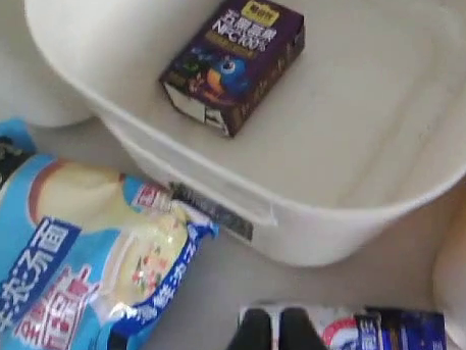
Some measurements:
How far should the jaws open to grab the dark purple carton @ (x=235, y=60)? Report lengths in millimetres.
55 millimetres
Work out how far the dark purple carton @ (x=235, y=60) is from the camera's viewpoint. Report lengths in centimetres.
30.4 centimetres
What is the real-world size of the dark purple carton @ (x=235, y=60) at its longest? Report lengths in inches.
3.6 inches
